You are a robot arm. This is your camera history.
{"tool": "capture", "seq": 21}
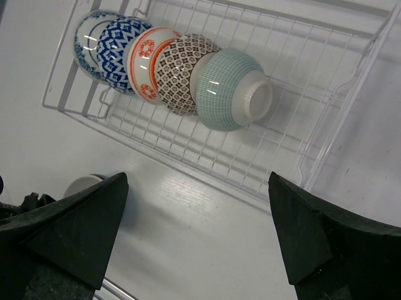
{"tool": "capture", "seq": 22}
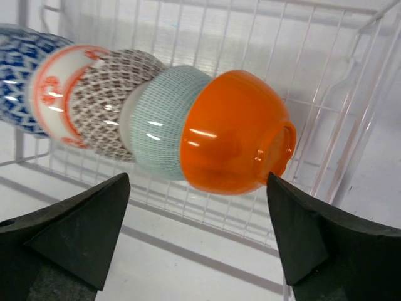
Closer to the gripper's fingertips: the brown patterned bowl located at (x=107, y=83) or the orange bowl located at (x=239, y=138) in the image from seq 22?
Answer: The orange bowl
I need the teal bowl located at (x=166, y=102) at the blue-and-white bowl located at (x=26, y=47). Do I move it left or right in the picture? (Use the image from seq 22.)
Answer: Left
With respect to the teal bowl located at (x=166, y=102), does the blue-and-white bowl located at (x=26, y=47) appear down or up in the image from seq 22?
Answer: Up
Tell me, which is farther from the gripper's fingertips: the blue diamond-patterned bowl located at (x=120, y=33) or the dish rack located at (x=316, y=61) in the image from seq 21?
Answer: The dish rack
